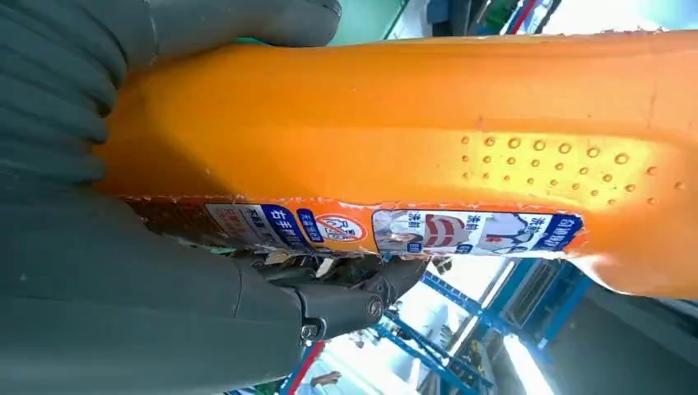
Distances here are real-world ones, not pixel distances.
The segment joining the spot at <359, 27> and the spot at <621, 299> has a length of 443.8 centimetres.
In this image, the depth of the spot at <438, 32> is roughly 99.4 centimetres.
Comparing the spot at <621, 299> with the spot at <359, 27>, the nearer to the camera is the spot at <359, 27>.
